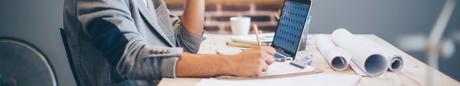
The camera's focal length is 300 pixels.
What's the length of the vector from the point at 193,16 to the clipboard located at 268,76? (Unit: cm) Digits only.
59.2
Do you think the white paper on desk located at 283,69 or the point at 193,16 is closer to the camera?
white paper on desk located at 283,69
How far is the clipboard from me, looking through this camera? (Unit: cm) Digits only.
81.6
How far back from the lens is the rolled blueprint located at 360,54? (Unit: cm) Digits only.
90.7
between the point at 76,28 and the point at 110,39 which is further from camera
point at 76,28
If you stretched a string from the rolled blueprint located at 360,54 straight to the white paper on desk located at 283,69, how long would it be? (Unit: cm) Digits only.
24.4
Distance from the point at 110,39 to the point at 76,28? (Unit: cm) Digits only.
23.4
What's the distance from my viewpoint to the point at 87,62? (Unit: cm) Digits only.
95.8
